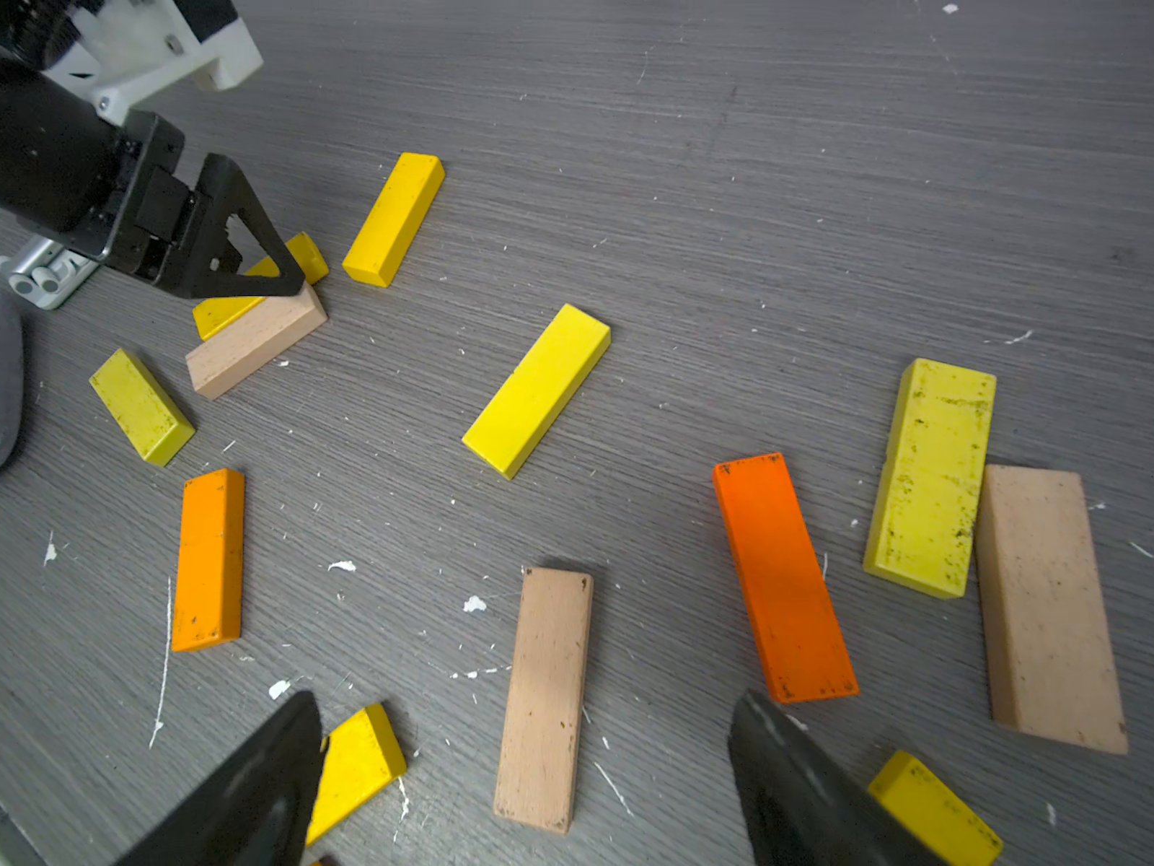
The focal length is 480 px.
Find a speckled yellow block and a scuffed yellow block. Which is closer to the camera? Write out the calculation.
Speckled yellow block: at (366, 762), depth ≈ 20.5 cm
Scuffed yellow block: at (153, 425), depth ≈ 30.4 cm
Depths: 20.5 < 30.4
Closer to the camera: speckled yellow block
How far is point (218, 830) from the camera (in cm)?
6.4
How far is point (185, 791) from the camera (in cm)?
23.4
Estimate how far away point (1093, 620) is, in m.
0.17
